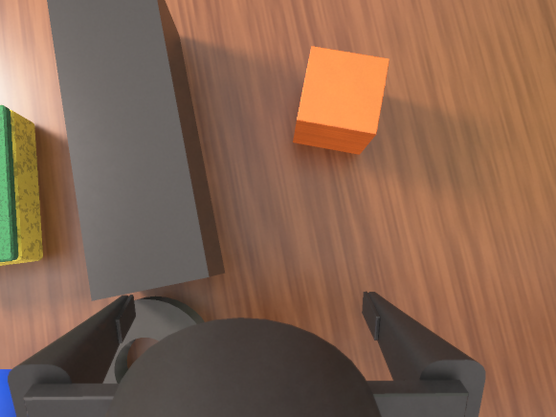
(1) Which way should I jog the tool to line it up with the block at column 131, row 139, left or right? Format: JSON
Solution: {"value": "left"}
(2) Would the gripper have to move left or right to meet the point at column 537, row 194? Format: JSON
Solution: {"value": "right"}
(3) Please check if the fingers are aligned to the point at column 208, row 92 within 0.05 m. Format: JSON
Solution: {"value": false}
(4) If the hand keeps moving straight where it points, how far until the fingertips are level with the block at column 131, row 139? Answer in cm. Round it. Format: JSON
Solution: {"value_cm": 4}
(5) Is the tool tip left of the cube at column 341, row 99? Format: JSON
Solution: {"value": true}
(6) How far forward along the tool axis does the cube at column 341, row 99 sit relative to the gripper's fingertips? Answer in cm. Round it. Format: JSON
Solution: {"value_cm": 6}
